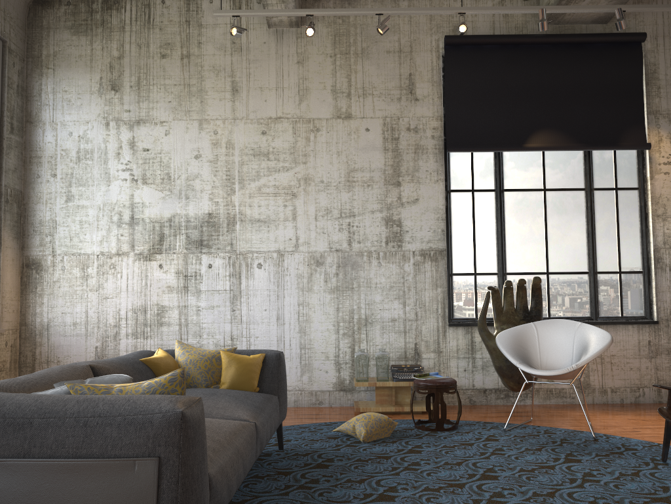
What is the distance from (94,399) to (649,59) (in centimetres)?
764

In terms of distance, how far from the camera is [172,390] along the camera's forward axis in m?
2.31

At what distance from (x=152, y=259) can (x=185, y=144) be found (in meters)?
1.47

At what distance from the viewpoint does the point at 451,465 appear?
4250 mm

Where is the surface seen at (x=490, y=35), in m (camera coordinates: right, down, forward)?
(1.89, -2.87, 7.09)

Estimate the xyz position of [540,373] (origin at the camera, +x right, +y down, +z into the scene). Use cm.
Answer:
(184, 91, 520)

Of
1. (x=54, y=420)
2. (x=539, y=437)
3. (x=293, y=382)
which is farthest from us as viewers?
(x=293, y=382)

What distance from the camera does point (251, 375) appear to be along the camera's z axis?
14.3 feet

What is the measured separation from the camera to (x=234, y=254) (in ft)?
23.2

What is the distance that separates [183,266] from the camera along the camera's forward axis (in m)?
7.06

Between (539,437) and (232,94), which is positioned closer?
(539,437)

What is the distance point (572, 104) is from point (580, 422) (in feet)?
12.6

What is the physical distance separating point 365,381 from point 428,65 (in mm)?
3933

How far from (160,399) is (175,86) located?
234 inches

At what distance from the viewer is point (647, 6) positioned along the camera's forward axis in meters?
6.17

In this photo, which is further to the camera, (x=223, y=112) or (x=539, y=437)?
(x=223, y=112)

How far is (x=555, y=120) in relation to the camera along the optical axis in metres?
7.15

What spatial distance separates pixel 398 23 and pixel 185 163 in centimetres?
316

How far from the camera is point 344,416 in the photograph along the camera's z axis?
6293 millimetres

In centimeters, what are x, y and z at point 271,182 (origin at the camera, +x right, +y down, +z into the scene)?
(-78, -108, 712)

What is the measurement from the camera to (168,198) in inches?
280

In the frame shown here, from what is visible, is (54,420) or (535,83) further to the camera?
(535,83)

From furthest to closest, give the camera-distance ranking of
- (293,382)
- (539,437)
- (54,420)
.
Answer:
1. (293,382)
2. (539,437)
3. (54,420)
